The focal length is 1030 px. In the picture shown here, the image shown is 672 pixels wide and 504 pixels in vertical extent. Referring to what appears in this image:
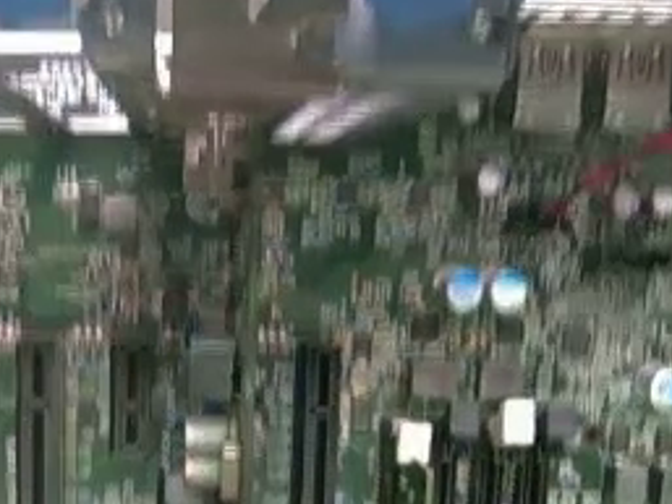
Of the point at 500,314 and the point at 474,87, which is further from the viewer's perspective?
the point at 500,314

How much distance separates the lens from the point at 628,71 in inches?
8.71

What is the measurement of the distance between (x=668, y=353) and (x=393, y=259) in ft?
0.212

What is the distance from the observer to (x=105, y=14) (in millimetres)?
116

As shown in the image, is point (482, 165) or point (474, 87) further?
point (482, 165)

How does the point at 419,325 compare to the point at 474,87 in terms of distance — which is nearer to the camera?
the point at 474,87

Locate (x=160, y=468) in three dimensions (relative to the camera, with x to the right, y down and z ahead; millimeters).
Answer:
(-39, 48, 225)

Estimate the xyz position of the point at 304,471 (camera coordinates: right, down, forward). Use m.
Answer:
(-0.007, 0.049, 0.228)

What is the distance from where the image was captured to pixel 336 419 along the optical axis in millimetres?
228

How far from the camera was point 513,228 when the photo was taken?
0.773 ft

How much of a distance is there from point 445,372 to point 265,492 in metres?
0.048

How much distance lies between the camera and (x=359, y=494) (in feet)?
0.762

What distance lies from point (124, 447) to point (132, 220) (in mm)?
50

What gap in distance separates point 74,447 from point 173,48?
5.12 inches

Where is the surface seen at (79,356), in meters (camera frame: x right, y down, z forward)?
(-0.056, 0.023, 0.222)

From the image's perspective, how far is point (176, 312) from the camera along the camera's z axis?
0.737ft

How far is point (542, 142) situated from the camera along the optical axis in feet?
0.766

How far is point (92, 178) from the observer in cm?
22.2

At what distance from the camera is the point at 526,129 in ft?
0.763

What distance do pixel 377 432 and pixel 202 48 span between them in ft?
0.435

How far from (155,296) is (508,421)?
0.079 m
